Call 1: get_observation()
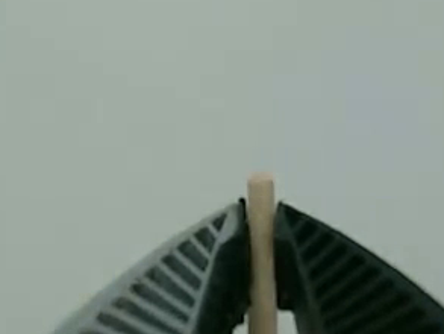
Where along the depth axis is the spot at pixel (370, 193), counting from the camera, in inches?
About 14.2 in.

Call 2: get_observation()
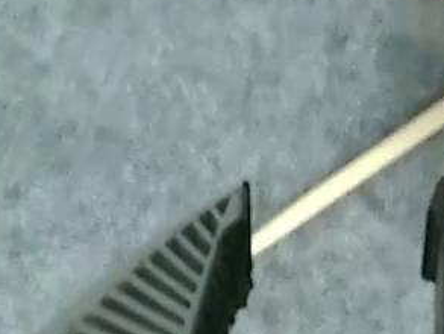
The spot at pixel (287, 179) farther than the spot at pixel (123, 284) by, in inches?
About 3.4 in.

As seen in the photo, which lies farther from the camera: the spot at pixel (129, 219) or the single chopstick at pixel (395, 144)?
The spot at pixel (129, 219).

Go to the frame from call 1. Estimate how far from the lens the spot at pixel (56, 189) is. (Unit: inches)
About 14.8 in.

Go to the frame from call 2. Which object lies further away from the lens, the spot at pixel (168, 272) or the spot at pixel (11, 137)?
The spot at pixel (11, 137).

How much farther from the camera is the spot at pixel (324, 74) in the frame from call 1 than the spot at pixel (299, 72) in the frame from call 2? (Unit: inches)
6.5 in.

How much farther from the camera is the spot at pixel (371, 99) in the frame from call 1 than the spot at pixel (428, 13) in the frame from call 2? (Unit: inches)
7.0 in.

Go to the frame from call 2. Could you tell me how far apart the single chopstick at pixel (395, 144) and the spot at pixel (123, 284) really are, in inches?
About 3.8 in.

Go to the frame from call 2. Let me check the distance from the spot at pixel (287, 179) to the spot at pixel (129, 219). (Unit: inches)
About 1.9 in.

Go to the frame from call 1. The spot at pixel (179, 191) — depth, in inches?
About 14.6 in.

